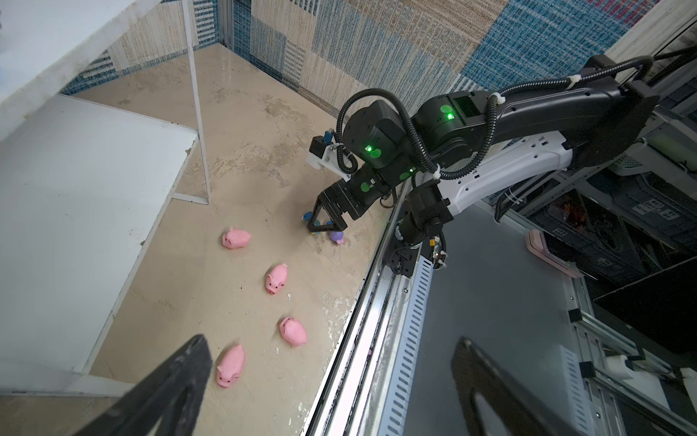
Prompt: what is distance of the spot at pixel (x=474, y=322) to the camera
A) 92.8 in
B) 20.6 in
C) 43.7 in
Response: B

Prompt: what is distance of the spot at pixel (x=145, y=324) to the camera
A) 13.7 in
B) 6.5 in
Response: A

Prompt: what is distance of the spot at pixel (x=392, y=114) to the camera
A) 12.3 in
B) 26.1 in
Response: A

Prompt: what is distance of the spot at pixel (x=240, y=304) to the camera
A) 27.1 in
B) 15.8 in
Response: B

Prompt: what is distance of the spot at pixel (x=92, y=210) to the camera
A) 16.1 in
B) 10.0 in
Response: B

